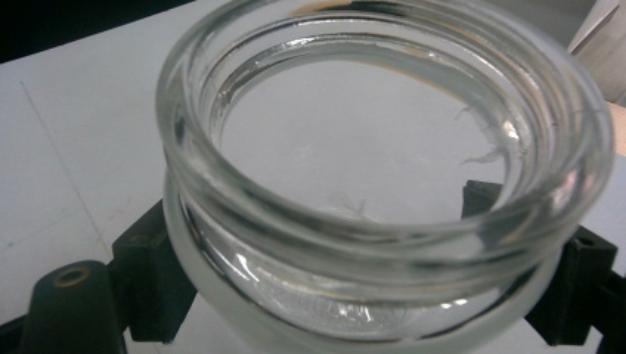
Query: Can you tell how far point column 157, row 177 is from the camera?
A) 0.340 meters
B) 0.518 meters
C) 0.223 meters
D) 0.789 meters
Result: C
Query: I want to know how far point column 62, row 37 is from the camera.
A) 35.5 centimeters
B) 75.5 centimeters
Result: A
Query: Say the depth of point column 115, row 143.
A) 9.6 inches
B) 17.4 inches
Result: A
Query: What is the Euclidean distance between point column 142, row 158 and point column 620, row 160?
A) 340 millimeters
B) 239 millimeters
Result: A
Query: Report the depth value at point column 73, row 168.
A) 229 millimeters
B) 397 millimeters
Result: A
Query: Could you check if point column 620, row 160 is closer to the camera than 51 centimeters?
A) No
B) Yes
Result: B
